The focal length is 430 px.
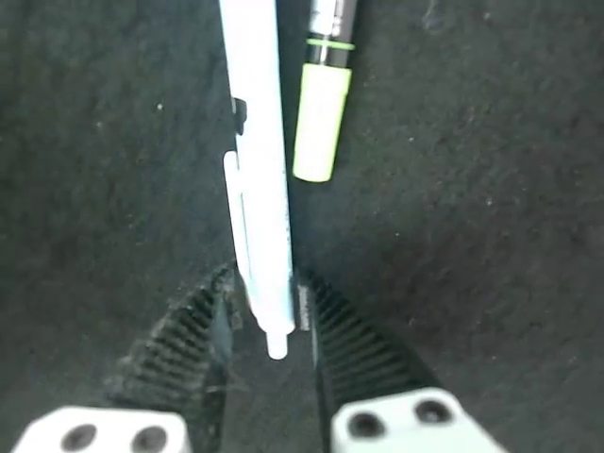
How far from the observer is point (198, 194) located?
0.370ft

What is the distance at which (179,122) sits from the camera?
105mm

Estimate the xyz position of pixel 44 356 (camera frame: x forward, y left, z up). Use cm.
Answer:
(13.3, 7.8, -4.1)

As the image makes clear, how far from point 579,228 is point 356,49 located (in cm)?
7.7

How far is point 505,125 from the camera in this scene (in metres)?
0.105

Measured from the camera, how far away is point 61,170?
0.110 m

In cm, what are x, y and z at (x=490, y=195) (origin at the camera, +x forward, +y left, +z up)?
(11.2, -5.1, 0.7)

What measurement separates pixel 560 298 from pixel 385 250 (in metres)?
0.054

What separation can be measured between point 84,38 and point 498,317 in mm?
132

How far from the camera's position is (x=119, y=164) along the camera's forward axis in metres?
0.110

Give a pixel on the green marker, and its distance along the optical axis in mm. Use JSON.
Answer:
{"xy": [321, 124], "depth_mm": 97}

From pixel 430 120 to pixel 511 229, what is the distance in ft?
0.126

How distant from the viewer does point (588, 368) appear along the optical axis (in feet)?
0.441

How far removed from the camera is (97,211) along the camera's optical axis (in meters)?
0.115

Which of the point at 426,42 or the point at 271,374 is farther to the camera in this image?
the point at 271,374

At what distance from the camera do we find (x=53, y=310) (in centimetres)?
12.7
